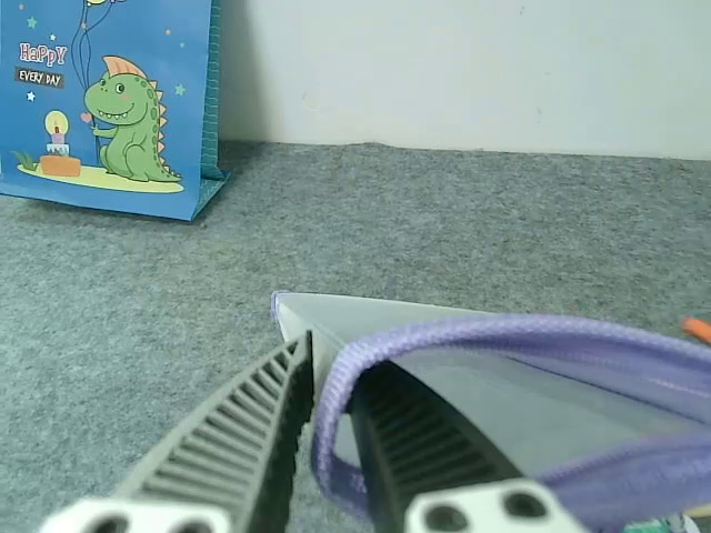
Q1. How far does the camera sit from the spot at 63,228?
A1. 0.427 metres.

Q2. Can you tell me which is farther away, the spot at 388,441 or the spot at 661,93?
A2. The spot at 661,93.

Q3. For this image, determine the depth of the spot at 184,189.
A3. 0.413 metres.

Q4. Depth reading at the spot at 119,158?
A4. 0.415 metres.

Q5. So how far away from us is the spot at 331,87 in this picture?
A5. 0.471 metres.

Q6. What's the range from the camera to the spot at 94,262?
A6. 0.395 metres.

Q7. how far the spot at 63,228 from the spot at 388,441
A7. 0.422 metres.

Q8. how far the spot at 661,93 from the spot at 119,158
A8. 0.458 metres.

